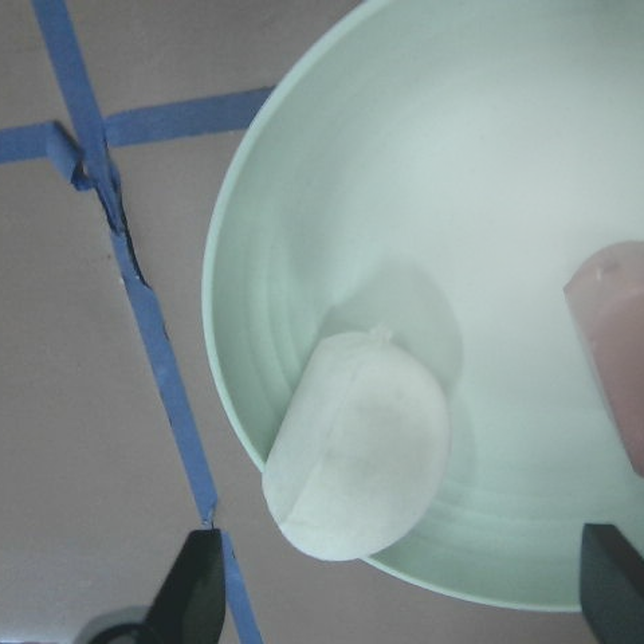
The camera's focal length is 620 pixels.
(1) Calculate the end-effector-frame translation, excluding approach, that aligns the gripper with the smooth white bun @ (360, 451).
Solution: left 10 millimetres and up 23 millimetres
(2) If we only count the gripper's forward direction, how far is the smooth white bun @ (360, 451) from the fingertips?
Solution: 8 millimetres
